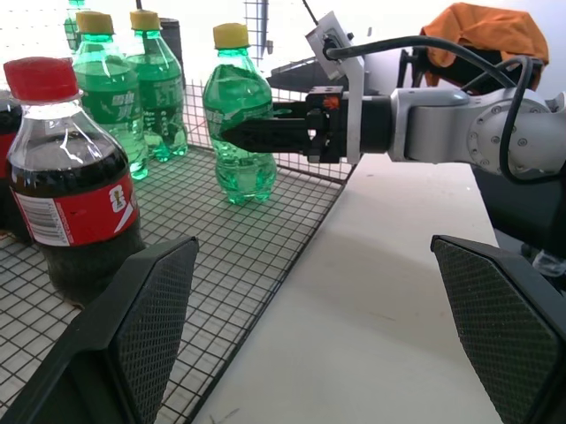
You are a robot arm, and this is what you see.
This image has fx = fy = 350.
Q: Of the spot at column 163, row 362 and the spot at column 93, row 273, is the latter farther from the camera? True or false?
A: True.
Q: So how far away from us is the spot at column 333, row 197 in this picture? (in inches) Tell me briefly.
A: Depth: 15.0 inches.
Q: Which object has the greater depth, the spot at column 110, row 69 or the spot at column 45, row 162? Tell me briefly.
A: Looks like the spot at column 110, row 69.
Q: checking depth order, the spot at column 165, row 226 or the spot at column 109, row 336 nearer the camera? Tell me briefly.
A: Looks like the spot at column 109, row 336.
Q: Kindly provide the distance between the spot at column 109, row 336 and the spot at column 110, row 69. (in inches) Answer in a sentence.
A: I'd say 12.6 inches.
